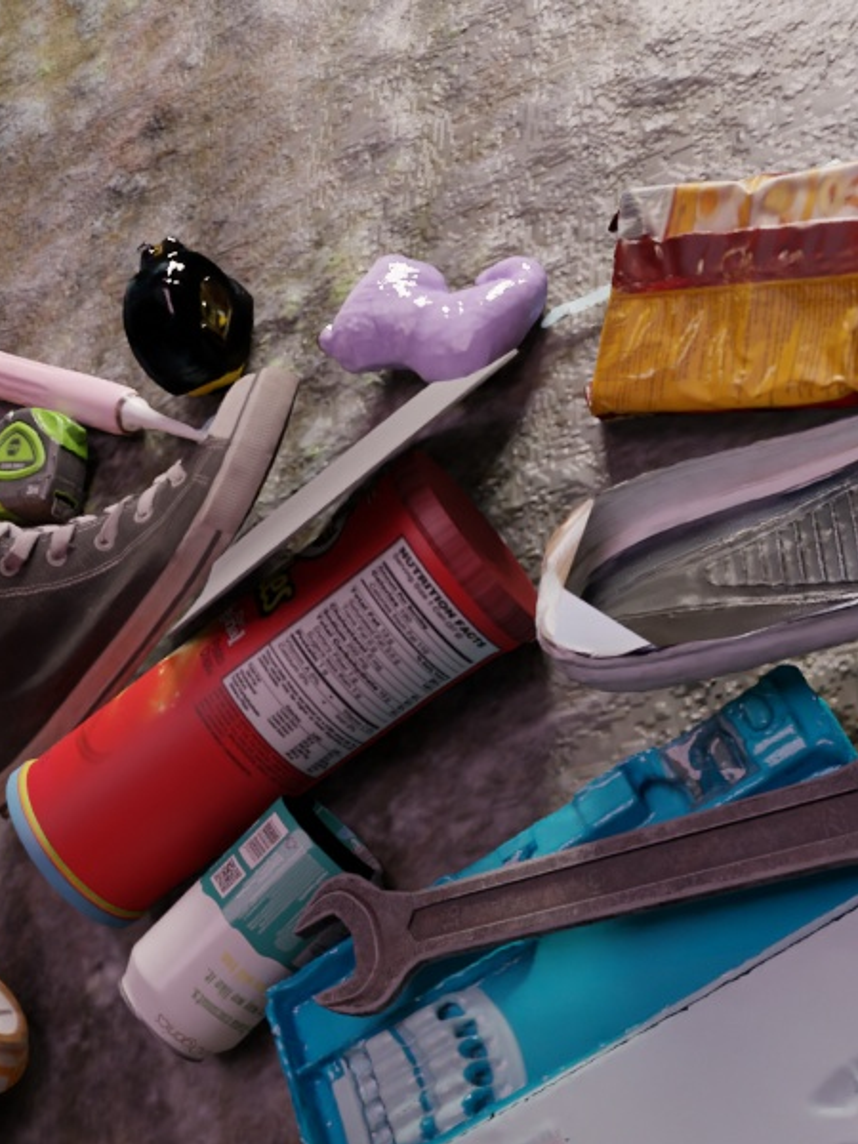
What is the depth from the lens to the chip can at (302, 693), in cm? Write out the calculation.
Edges: (28, 857), (493, 526)
Real size across the line of sight ≈ 22.7 cm
Size in the image = √((493 − 28)² + (857 − 526)²) = 571 px
Focal length ≈ 1750 px
Distance = focal length × real size ÷ size in the image = 1750 × 22.7 ÷ 571 = 69.6 cm
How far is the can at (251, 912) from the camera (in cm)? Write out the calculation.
Edges: (341, 821), (151, 1032)
Real size across the line of sight ≈ 10.8 cm
Size in the image = √((341 − 151)² + (1032 − 821)²) = 284 px
Distance = focal length × real size ÷ size in the image = 1750 × 10.8 ÷ 284 = 66.5 cm
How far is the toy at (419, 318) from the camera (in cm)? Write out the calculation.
Edges: (335, 315), (539, 318)
Real size across the line of sight ≈ 9.2 cm
Size in the image = √((539 − 335)² + (318 − 315)²) = 204 px
Distance = focal length × real size ÷ size in the image = 1750 × 9.2 ÷ 204 = 78.9 cm
